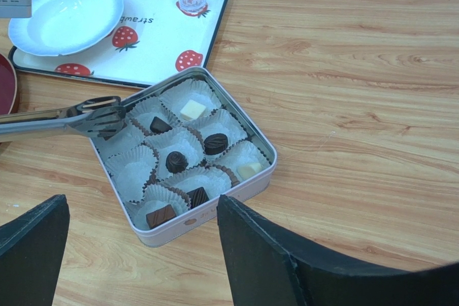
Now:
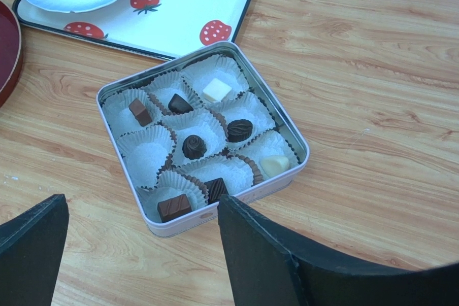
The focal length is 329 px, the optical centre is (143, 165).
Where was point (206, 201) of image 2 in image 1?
[190, 208]
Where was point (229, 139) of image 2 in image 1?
[206, 151]
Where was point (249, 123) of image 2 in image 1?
[224, 136]
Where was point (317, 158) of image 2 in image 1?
[290, 162]
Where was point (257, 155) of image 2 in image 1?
[234, 164]
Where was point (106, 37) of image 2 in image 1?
[92, 74]
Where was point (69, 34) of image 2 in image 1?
[59, 75]
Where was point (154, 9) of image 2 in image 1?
[133, 46]
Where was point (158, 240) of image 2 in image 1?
[149, 250]
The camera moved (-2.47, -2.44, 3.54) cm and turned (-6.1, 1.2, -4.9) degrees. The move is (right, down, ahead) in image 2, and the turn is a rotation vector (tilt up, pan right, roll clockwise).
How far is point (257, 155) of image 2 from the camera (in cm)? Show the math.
In image 1: (234, 164)
Lens distortion: small
With the camera's turn undone = (234, 164) rotated by (6.1, -1.2, 4.9) degrees = (228, 136)
Disparity in x = 228 - 257 = -29 px
Pixels from centre = 228 - 143 = 85 px
Depth = (focal length · move right - pixels from centre · move ahead) / disparity = (329 · (-2.47) - 85 · 3.54) / (-29) = (-812.63 - 300.9) / (-29) = -1113.53 / (-29) = 38.4 cm
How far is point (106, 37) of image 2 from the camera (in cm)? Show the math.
In image 1: (92, 74)
Lens distortion: small
With the camera's turn undone = (92, 74) rotated by (6.1, -1.2, 4.9) degrees = (93, 30)
Disparity in x = 93 - 106 = -13 px
Pixels from centre = 93 - 143 = -50 px
Depth = (focal length · move right - pixels from centre · move ahead) / disparity = (329 · (-2.47) - (-50) · 3.54) / (-13) = (-812.63 - (-177)) / (-13) = -635.63 / (-13) = 48.9 cm
